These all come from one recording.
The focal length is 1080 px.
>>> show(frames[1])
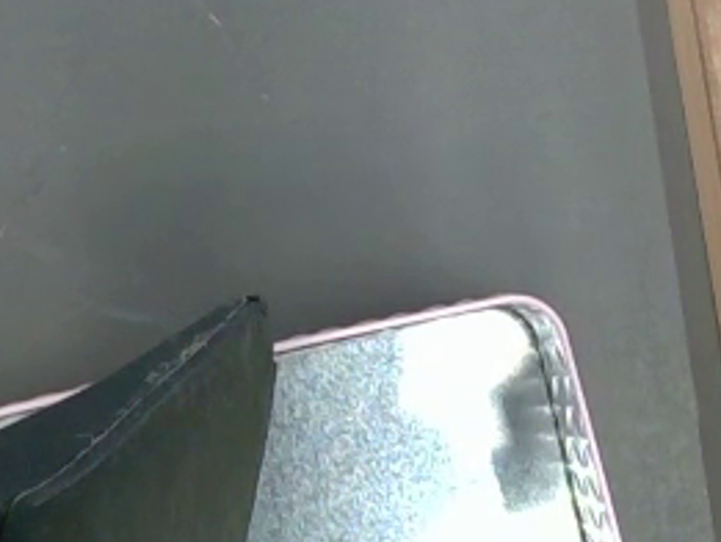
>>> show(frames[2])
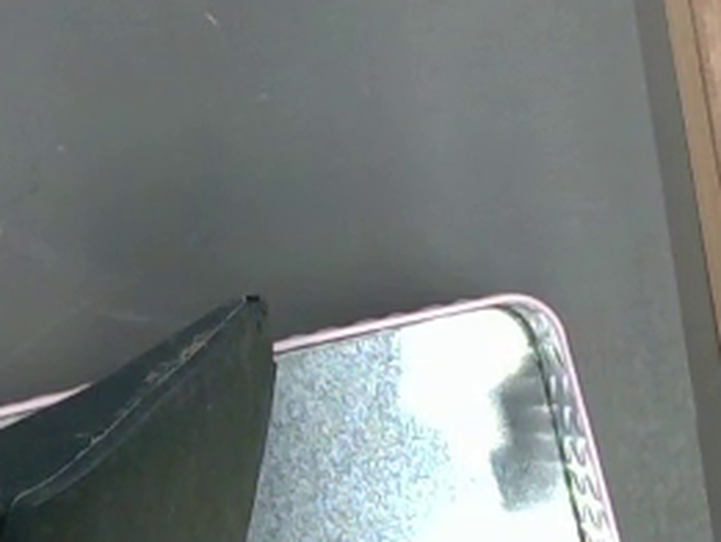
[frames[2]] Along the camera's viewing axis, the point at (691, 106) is thirty-one centimetres out.
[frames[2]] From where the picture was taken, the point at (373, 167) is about thirty-two centimetres away.
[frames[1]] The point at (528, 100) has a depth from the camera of thirty-two centimetres.
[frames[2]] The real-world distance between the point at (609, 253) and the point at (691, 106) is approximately five centimetres.
